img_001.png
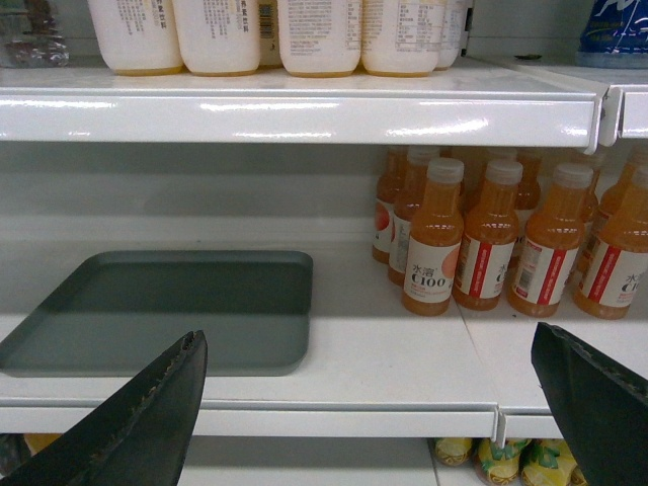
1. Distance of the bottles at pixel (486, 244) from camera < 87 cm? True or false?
true
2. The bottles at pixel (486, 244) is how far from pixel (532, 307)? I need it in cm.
11.3 cm
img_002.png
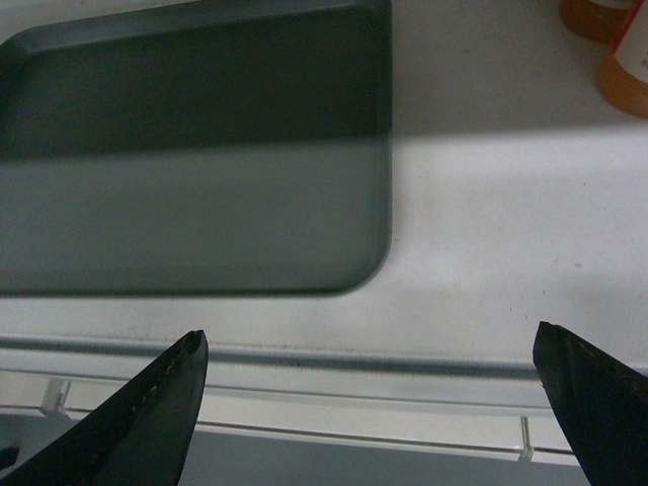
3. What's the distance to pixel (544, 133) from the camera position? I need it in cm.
22.6 cm
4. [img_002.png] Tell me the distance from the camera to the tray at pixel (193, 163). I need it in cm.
26.9 cm
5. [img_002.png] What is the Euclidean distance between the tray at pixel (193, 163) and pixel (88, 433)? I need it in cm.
22.7 cm
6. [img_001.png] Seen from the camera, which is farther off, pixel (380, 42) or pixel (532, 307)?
pixel (532, 307)
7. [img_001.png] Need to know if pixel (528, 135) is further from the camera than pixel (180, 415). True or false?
true
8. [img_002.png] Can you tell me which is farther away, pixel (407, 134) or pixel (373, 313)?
pixel (407, 134)
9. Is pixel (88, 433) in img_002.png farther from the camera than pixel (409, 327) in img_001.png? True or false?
false
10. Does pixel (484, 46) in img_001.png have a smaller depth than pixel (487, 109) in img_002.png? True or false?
false
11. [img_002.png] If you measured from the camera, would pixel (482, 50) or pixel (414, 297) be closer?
pixel (414, 297)
